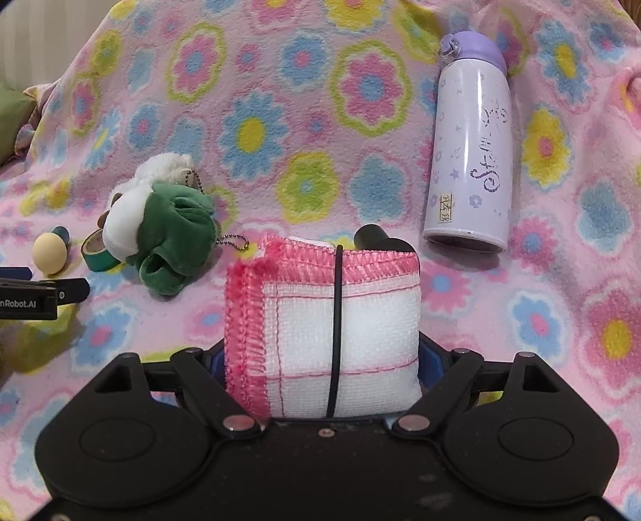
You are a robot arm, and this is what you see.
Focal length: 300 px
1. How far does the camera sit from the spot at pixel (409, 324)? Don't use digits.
Four inches
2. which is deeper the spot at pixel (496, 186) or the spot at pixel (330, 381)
The spot at pixel (496, 186)
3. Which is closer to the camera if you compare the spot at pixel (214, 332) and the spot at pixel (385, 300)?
The spot at pixel (385, 300)
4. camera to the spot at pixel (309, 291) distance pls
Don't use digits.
Four inches
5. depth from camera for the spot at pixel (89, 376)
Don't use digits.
Five inches
